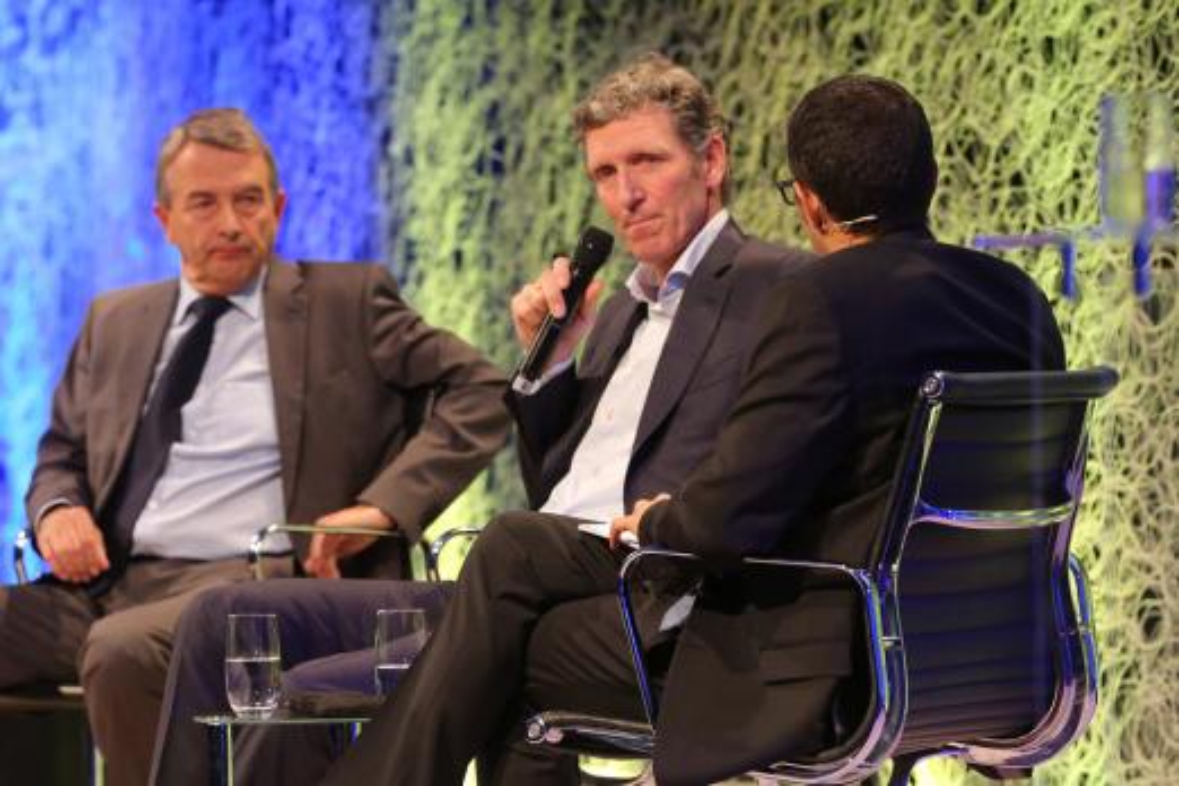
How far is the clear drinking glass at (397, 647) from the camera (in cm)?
646.5
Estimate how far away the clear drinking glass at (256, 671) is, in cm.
631.6
